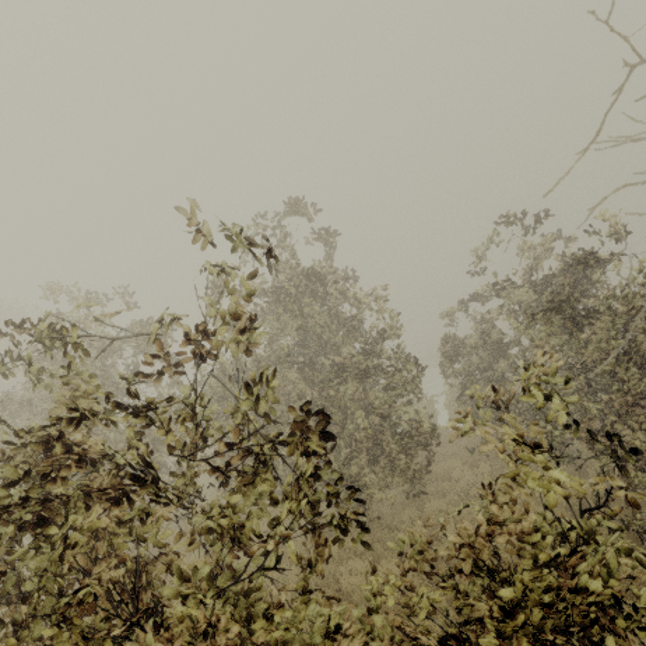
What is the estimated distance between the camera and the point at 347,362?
8.50 metres

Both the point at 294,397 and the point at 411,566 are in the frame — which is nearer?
the point at 411,566

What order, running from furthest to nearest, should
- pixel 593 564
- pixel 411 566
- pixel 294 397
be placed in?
pixel 294 397 > pixel 411 566 > pixel 593 564

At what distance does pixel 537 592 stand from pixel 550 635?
0.59 feet

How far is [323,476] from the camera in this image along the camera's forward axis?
2653mm

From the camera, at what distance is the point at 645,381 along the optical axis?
5.81 meters

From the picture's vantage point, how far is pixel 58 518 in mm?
2130

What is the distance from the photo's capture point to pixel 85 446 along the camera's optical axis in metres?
2.81

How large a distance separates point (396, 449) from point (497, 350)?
155 inches

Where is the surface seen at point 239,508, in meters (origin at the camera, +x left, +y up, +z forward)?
(0.42, -0.94, 2.13)

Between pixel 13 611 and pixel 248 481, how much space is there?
88.3 inches

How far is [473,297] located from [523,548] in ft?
33.2

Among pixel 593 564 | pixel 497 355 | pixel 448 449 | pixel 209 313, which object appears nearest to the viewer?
pixel 593 564

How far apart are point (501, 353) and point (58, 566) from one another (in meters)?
10.1

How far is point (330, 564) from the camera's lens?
305 inches

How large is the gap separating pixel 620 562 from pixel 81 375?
3282 millimetres

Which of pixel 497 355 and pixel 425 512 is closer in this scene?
pixel 425 512

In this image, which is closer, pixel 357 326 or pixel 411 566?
pixel 411 566

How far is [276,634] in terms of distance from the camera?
5.27ft
